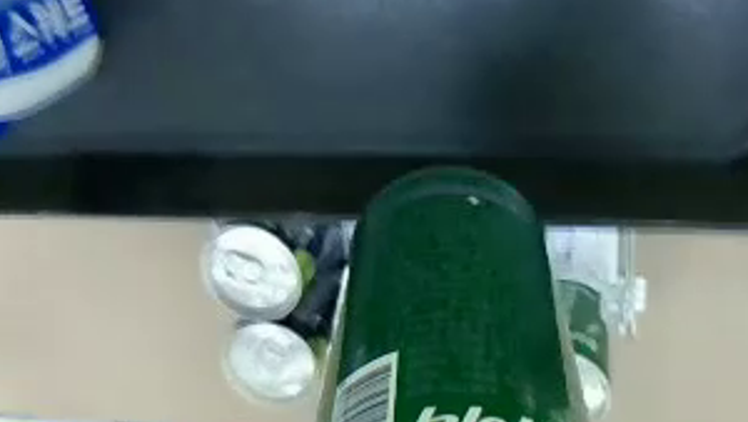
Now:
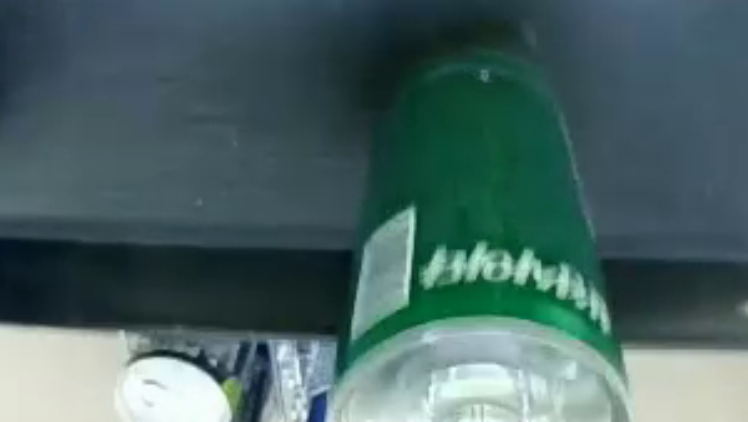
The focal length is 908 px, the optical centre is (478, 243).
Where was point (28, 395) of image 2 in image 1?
[138, 324]
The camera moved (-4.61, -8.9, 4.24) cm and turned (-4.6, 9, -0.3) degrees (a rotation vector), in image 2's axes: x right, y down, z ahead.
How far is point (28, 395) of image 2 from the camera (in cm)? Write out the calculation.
Match in image 1: (138, 324)
Lens distortion: too large to triangulate
Estimated depth ≈ 52.9 cm
